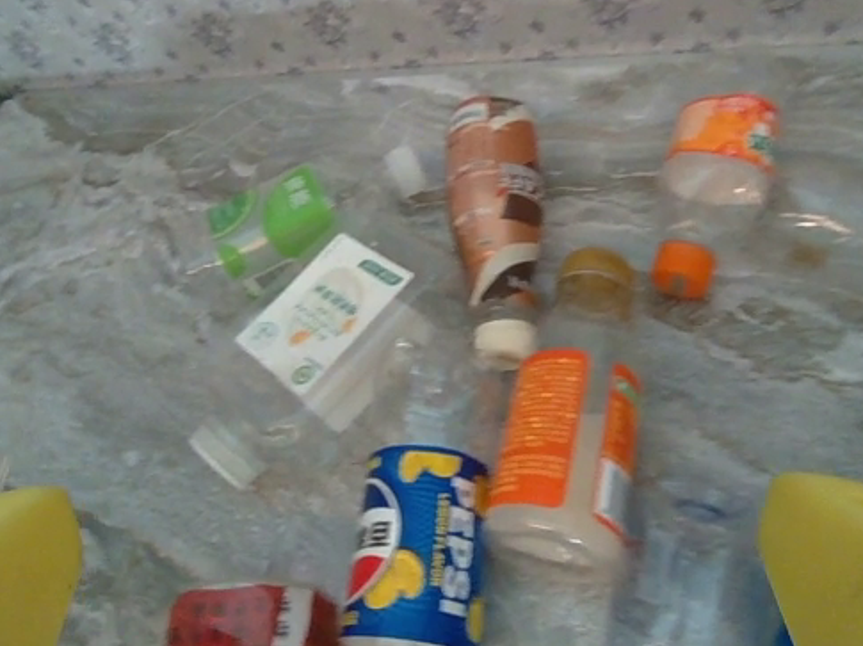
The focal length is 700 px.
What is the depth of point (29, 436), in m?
0.44
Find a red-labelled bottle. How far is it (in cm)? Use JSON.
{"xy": [253, 634], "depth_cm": 26.9}
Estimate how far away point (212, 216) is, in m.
0.44
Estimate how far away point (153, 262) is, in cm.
51.0
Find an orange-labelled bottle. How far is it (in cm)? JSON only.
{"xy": [561, 456], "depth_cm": 28.3}
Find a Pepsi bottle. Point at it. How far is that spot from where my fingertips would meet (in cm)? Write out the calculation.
Where the fingertips would meet: pixel (419, 514), depth ≈ 9.3 cm
Pepsi bottle: pixel (419, 554), depth ≈ 27.7 cm
Ahead = object depth - fingertip depth = 27.7 - 9.3 = 18.4 cm
Right of the fingertips ≈ 0.2 cm
Down from the fingertips ≈ 8.6 cm
Distance = √(ahead² + right² + down²) = √(18.4² + 0.2² + 8.6²) = 20.3 cm
